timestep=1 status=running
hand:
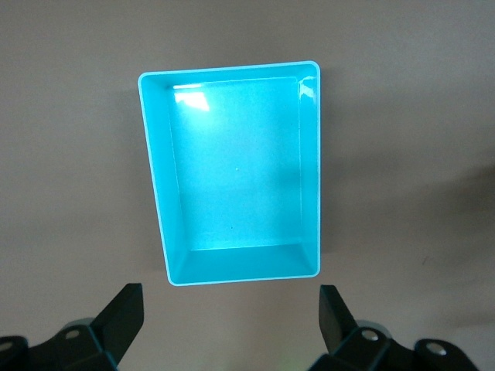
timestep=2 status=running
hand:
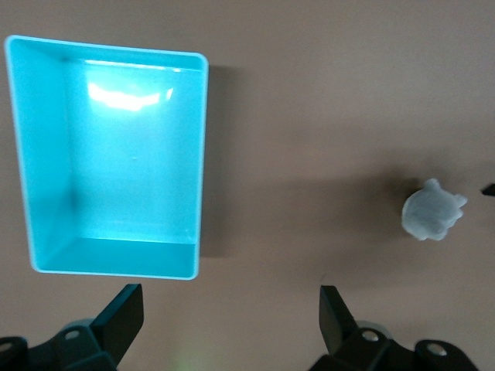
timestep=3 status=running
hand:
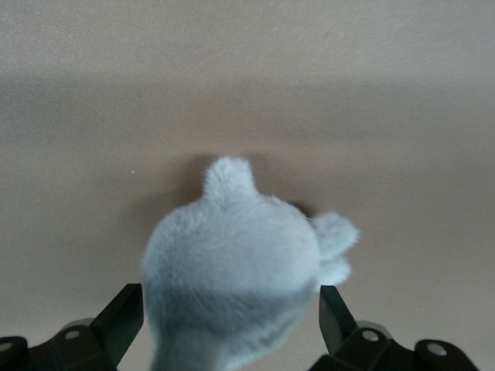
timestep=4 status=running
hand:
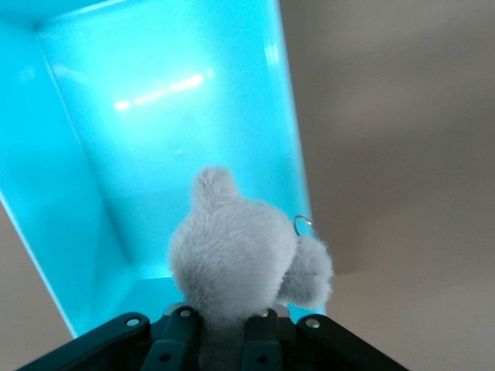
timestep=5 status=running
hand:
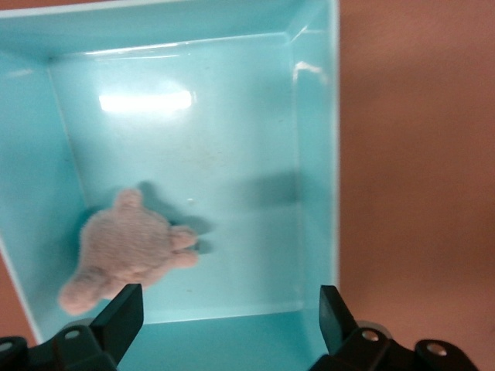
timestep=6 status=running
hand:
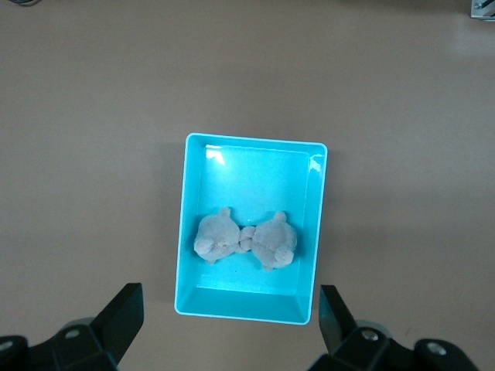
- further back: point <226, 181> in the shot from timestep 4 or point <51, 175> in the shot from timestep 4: point <51, 175> in the shot from timestep 4
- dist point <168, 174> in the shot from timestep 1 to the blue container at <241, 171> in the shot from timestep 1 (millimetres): 123
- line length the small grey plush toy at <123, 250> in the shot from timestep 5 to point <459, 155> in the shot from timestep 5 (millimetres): 336
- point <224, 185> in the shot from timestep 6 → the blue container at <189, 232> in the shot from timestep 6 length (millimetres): 118
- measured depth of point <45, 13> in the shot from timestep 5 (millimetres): 170
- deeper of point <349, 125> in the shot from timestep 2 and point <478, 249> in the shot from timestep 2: point <478, 249> in the shot from timestep 2
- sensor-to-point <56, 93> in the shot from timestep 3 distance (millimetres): 141
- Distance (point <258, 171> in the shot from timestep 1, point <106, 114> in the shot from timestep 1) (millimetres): 275
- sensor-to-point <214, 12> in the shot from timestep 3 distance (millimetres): 139
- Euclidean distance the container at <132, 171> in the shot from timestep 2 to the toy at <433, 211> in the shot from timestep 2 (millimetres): 507
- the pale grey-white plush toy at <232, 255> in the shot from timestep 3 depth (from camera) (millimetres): 122
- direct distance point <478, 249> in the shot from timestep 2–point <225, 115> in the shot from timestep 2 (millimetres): 561
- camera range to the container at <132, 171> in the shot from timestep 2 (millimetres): 505
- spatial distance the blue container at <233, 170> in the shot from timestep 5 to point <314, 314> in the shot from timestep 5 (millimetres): 166
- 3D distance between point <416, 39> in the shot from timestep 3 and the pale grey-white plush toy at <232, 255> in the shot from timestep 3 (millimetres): 146
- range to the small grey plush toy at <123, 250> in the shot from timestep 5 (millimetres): 251
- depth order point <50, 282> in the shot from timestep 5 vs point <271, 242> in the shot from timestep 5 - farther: point <271, 242> in the shot from timestep 5
